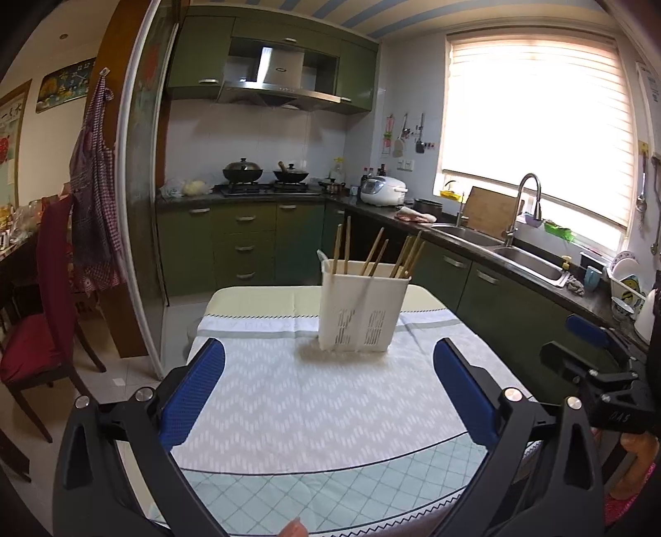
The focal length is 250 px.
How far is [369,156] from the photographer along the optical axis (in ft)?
6.960

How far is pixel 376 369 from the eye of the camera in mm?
420

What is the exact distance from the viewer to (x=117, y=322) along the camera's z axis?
1.014 metres

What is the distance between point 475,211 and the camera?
138.0 cm

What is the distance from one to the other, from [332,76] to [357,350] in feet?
7.326

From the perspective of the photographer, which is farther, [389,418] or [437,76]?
[437,76]

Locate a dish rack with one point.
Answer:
[626,285]

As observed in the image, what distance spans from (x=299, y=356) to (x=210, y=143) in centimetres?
206.8

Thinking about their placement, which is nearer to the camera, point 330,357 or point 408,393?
point 408,393

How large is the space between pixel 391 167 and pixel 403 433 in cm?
210.4

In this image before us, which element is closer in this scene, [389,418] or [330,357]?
[389,418]

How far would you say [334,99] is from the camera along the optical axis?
1692 millimetres

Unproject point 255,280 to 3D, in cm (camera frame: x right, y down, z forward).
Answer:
(-57.7, 7.1, 195.2)

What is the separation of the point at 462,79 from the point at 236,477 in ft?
7.285

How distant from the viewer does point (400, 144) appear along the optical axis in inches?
74.13

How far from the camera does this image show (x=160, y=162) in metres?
1.555

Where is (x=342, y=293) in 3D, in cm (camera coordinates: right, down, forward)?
(2.2, 3.5, 40.3)

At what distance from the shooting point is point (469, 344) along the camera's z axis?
49.4cm
